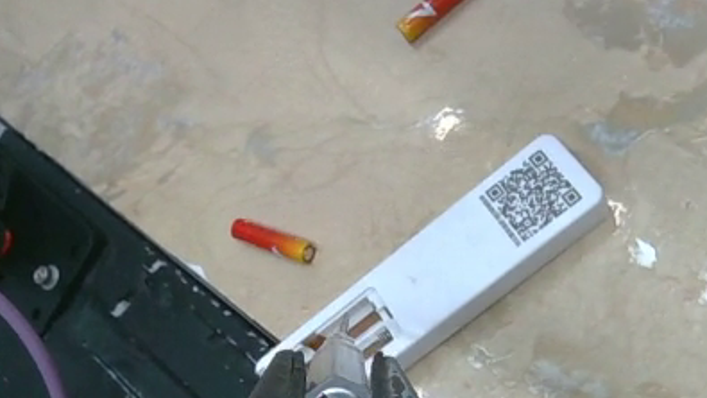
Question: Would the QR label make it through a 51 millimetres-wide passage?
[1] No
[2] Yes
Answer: 2

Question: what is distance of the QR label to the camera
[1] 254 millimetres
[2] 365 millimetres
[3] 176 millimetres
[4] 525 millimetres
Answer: 1

